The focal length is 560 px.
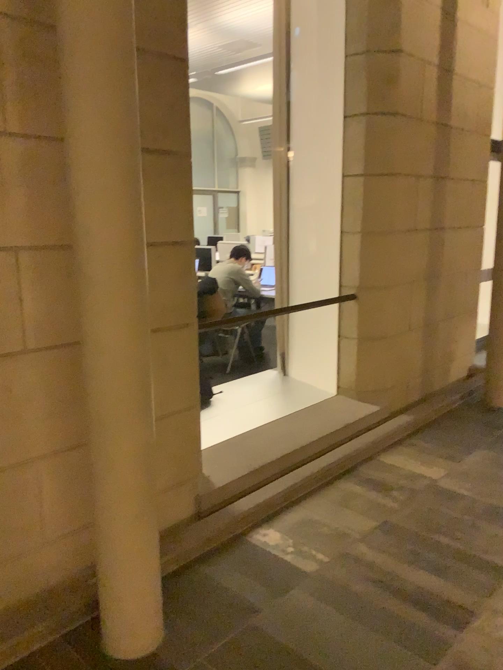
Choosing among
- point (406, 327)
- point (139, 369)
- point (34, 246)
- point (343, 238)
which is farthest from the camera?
point (406, 327)

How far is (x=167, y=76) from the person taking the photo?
7.70 ft

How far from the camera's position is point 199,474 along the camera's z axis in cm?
291

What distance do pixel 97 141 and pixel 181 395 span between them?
136cm

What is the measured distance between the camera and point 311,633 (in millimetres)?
1997

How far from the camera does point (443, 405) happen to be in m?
4.35

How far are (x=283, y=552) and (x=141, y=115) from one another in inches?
77.7

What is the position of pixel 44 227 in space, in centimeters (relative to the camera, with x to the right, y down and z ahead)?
(-76, -37, 206)

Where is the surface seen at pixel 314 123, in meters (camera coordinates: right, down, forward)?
(0.48, -1.53, 4.14)

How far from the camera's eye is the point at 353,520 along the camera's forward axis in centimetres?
274

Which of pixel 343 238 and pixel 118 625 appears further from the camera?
pixel 343 238

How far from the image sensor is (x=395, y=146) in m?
3.83

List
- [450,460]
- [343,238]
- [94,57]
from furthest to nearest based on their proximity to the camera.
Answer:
[343,238] → [450,460] → [94,57]

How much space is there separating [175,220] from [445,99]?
287 centimetres

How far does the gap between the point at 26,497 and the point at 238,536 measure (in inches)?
38.6

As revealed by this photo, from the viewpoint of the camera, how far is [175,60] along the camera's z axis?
2.35 meters

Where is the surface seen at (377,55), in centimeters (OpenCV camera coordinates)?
(85, -182, 371)

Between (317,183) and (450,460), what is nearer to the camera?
(450,460)

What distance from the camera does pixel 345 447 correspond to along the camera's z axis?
11.3 ft

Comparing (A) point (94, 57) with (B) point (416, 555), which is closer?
(A) point (94, 57)

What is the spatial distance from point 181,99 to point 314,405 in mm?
2379

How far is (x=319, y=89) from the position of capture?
4055 millimetres

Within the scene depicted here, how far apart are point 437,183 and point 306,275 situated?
1.26 metres
